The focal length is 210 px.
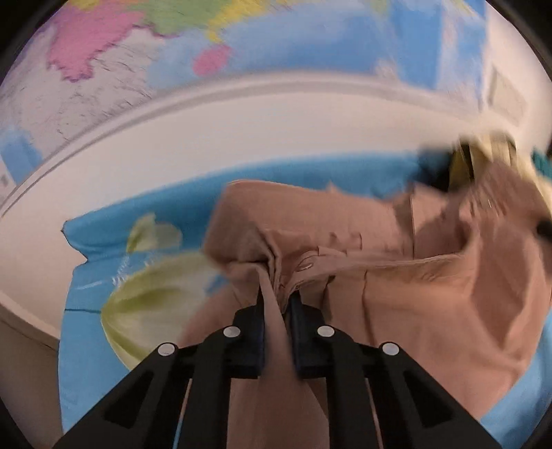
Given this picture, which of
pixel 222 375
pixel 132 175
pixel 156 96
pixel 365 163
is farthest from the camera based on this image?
pixel 365 163

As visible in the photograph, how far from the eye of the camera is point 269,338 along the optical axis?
0.273ft

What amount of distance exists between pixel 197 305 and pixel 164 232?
109mm

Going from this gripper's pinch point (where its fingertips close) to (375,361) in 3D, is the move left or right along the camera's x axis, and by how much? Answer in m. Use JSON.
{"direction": "right", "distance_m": 0.036}

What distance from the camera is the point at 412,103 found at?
0.178m

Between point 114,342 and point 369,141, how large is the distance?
363 millimetres

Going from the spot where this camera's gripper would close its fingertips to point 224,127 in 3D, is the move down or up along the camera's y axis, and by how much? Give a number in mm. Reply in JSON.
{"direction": "up", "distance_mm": 140}

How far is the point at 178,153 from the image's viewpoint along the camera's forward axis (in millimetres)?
193

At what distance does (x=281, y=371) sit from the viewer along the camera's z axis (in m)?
0.073

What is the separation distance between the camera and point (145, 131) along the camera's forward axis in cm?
16.3

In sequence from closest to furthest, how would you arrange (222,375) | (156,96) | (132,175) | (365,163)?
(222,375), (156,96), (132,175), (365,163)

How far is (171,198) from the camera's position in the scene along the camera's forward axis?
0.218 meters

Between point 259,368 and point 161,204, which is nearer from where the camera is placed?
point 259,368

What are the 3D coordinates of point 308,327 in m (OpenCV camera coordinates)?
(0.013, 0.039, 0.082)

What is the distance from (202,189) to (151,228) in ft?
0.274

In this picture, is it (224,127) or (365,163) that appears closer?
(224,127)

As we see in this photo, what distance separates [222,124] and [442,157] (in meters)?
0.323

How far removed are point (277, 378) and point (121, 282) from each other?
0.212 m

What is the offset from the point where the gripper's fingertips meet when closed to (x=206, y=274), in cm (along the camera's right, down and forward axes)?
(-6.9, 0.5, 6.7)

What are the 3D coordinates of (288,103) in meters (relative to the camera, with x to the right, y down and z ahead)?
(0.012, -0.127, 0.176)

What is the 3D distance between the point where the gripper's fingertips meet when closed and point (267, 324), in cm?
4.2

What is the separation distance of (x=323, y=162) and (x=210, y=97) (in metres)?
0.145

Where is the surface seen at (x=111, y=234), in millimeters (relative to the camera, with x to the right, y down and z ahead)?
(-220, 1, 218)

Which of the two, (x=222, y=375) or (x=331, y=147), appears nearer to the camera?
(x=222, y=375)

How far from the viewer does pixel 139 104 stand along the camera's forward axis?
14.1 cm

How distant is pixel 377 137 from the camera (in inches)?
8.54

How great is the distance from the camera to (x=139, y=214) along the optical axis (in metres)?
0.216
